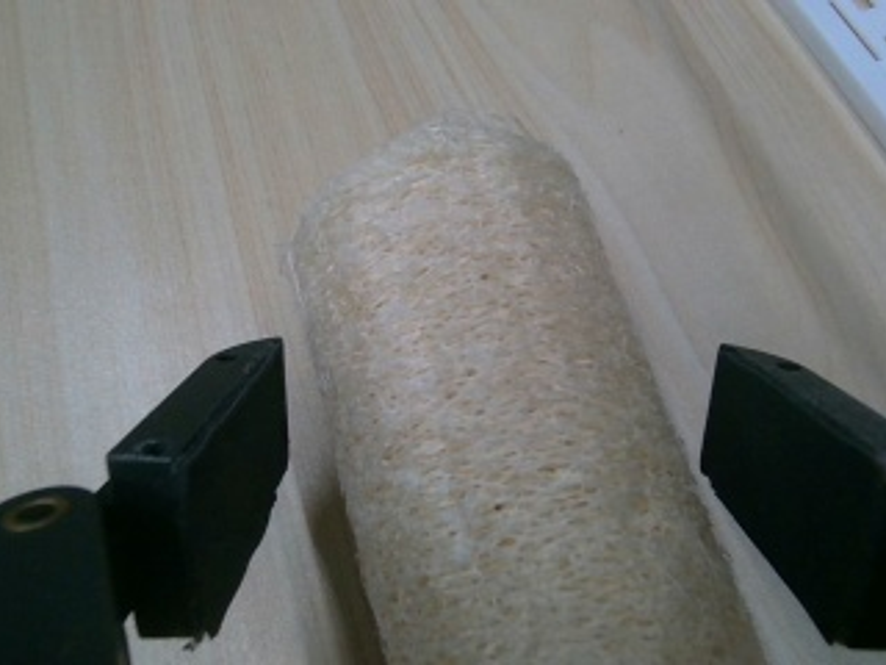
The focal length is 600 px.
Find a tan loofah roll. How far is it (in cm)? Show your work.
Pixel: (474, 278)
Opposite edges: (343, 493), (650, 372)
Span in pixels = √((650 − 343)² + (493 − 372)²) = 330 px
True span ≈ 4.4 cm
Depth = focal length × true span ÷ span in pixels = 600 × 4.4 ÷ 330 = 8.0 cm
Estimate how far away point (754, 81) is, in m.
0.149
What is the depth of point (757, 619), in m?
0.103
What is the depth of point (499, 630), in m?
0.063
